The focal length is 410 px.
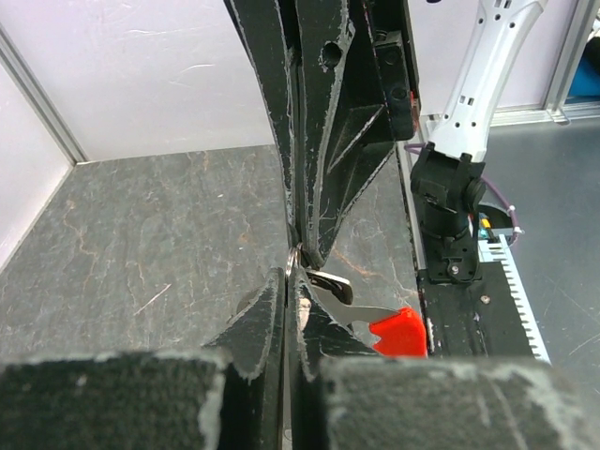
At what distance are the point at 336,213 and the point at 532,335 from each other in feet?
1.422

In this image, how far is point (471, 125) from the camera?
48.0 centimetres

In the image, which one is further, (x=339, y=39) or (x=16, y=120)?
(x=16, y=120)

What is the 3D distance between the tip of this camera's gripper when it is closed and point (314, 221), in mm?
25

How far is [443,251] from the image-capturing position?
574 mm

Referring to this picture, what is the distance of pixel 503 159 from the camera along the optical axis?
705 millimetres

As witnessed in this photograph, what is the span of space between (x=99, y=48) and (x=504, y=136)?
775mm

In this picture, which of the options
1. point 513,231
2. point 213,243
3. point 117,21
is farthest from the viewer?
point 117,21

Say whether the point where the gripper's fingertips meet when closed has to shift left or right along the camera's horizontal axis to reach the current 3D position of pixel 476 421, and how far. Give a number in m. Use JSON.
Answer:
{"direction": "right", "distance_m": 0.018}

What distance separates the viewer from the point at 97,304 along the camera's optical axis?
0.619m

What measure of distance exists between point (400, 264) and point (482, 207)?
0.170 m

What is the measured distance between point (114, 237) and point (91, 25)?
388mm

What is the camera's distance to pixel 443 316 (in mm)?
522

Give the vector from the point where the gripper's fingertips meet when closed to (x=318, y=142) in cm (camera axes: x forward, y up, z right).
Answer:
(0.6, 5.1, 1.2)

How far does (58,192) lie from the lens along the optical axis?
0.840 metres

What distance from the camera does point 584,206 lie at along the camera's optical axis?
609mm

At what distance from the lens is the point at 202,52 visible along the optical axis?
75.2 centimetres

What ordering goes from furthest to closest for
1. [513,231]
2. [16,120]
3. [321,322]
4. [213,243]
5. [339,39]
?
[16,120] → [213,243] → [513,231] → [339,39] → [321,322]

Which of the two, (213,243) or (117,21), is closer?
(213,243)

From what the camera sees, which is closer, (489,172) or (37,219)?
(489,172)

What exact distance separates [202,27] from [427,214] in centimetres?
50.8

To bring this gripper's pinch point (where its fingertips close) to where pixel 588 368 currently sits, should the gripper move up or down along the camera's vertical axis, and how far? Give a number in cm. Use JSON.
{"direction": "down", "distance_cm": 14.1}

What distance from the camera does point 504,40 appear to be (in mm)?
445

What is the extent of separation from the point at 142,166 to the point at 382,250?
54.6 centimetres

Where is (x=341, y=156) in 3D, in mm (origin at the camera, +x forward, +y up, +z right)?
(173, 29, 18)

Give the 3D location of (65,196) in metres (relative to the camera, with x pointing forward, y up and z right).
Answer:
(0.826, 0.059, -0.487)

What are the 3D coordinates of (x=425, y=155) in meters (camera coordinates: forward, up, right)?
(0.518, 0.089, 0.159)
